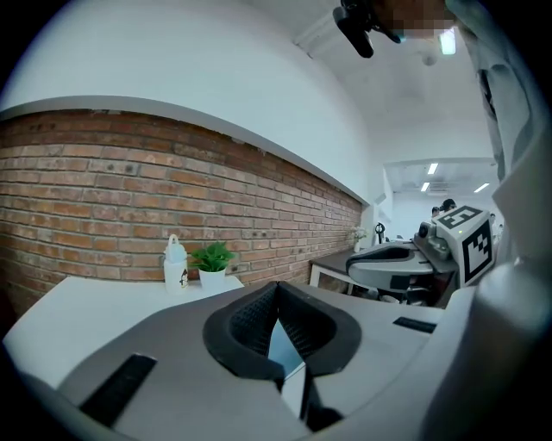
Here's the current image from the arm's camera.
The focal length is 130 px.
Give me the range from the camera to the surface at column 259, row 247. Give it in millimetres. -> roughly 732 millimetres
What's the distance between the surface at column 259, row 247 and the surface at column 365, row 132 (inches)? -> roughly 108.1 inches
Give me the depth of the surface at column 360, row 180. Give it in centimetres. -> roughly 145.8 centimetres
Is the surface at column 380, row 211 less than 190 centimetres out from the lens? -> nope
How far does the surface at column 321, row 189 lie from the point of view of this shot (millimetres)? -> roughly 1122 millimetres
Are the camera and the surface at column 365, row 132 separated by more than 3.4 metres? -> nope
